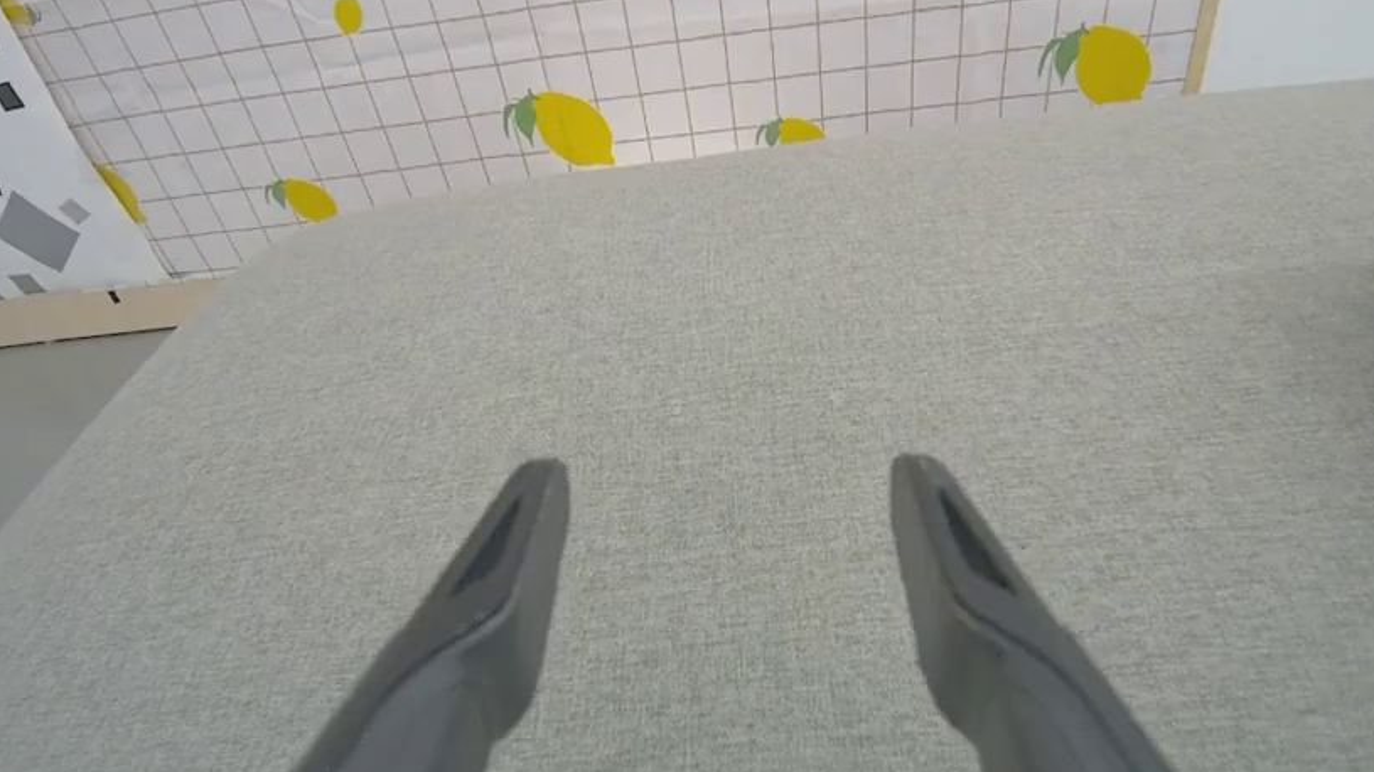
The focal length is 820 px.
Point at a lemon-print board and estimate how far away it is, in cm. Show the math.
Position in the image: (341, 31)
Opposite edges: (36, 62), (1192, 62)
Span in the image = 1192 - 36 = 1156 px
Physical span ≈ 127.1 cm
Distance from the camera = focal length · physical span / span in the image = 820 · 127.1 / 1156 = 90.2 cm
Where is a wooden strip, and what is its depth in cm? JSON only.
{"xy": [1211, 5], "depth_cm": 82.7}
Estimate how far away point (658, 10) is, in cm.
85.2
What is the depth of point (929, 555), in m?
0.10
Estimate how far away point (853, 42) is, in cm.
86.6
